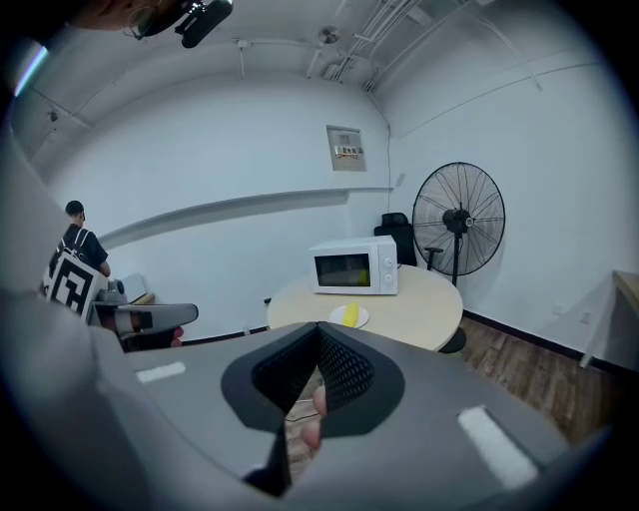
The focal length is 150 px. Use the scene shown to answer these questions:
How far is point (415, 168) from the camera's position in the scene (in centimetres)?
143.2

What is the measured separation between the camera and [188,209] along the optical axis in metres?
1.128

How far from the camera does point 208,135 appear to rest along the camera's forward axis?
3.448 ft

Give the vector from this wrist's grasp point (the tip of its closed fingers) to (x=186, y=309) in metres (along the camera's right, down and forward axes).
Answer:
(-0.164, 0.023, 0.044)

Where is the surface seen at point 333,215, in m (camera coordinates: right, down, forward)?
(0.174, -0.416, 1.695)

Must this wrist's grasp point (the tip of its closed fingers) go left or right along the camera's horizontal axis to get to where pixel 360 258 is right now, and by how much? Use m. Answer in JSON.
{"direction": "right", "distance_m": 0.200}

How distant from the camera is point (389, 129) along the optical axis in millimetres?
1593

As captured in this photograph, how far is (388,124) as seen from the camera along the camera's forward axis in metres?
1.575

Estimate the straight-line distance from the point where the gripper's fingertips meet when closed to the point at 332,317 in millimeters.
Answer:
510

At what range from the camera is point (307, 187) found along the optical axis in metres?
1.425

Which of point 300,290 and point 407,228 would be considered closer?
point 300,290

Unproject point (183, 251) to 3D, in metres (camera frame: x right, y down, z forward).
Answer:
(-1.383, -0.003, 1.239)

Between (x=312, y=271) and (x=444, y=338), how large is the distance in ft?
2.074

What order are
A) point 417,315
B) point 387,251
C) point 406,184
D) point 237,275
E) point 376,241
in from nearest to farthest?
point 417,315 < point 387,251 < point 376,241 < point 237,275 < point 406,184

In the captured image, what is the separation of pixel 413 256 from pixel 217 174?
2280 mm

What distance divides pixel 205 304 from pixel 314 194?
5.572ft

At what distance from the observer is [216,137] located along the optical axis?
3.550ft

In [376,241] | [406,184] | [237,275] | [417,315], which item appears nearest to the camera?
[417,315]

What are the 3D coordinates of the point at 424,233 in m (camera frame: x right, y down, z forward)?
(0.844, -0.146, 1.054)

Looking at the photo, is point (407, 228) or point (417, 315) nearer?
point (417, 315)

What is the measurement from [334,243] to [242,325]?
143.9 centimetres

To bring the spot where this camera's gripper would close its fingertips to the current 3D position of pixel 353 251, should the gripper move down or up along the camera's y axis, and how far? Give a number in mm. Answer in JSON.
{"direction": "up", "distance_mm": 55}

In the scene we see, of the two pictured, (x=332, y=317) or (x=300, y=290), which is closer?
(x=332, y=317)

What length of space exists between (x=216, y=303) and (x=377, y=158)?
8.317 feet

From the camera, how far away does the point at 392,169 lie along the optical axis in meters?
1.684

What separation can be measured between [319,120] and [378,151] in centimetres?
81.6

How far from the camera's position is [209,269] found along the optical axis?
1.344m
